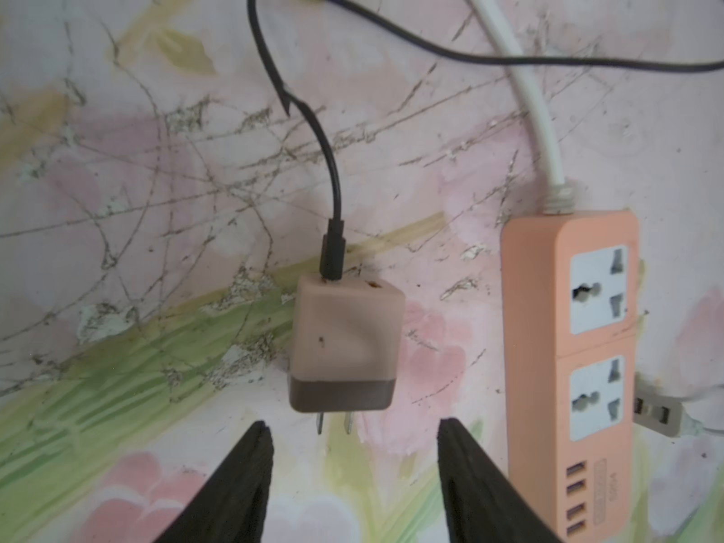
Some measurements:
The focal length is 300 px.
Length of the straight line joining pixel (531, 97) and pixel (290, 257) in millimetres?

Best guess: 130 millimetres.

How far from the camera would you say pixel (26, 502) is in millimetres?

Its depth is about 111 millimetres.

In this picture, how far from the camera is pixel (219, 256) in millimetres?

Its depth is about 118 millimetres.

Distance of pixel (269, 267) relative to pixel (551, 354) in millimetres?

About 127 millimetres, straight-line.

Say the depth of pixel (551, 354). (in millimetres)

136 millimetres from the camera.

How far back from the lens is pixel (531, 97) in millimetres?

141 millimetres, roughly.

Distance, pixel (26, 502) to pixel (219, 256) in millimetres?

Roughly 110 millimetres.

